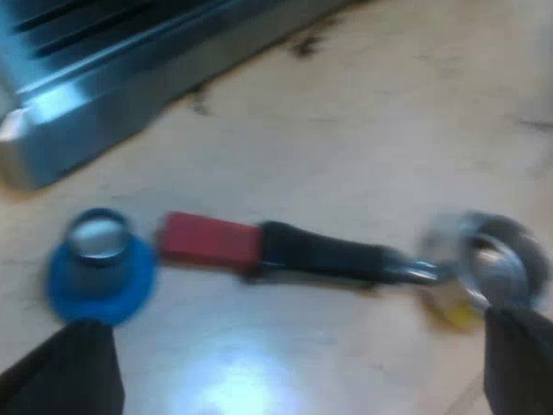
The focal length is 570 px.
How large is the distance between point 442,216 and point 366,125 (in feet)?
0.239

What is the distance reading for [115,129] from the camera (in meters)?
0.291

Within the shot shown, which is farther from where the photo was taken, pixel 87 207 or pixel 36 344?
pixel 87 207

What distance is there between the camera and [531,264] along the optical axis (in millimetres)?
315

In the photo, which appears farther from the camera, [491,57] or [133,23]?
[491,57]

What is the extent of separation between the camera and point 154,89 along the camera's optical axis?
290 mm

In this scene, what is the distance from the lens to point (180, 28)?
0.282 metres

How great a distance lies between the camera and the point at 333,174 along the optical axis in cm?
34.0

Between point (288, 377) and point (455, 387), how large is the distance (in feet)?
0.313

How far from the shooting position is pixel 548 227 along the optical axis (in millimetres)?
368

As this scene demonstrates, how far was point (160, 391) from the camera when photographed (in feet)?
0.892

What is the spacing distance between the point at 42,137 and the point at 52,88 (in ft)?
0.071

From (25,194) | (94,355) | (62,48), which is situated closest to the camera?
(94,355)

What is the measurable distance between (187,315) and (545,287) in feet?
0.624

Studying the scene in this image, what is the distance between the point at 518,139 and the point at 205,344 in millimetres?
252

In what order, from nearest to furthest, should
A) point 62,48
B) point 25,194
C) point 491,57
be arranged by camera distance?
point 62,48
point 25,194
point 491,57

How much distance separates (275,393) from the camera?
28.6 cm

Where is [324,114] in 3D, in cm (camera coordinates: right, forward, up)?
(2.9, 35.3, 5.7)

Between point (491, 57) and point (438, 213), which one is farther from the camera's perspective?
point (491, 57)

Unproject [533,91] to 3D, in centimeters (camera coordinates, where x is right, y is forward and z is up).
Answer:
(18.2, 40.7, 8.2)

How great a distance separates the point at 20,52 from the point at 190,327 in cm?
14.8

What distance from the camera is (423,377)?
310 millimetres

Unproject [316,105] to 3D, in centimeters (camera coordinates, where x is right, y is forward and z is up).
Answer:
(2.5, 35.4, 6.3)
